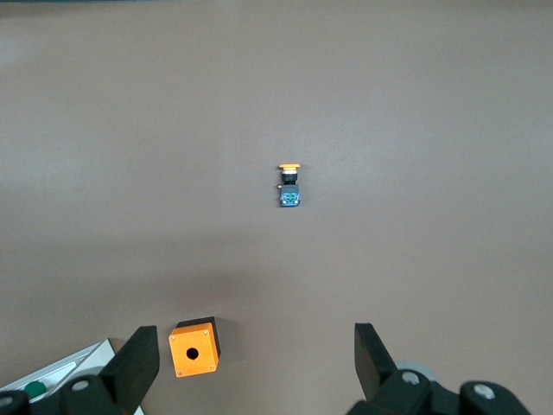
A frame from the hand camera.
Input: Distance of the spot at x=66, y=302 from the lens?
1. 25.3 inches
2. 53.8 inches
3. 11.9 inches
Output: 1
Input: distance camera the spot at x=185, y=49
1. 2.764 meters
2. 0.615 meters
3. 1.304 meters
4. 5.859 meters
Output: 2
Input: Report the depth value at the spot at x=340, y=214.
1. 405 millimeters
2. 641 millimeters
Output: 2
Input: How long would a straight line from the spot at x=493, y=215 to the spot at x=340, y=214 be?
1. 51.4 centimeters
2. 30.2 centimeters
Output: 2
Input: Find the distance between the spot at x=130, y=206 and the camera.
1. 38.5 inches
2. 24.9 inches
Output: 2
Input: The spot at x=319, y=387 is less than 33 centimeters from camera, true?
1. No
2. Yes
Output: 1
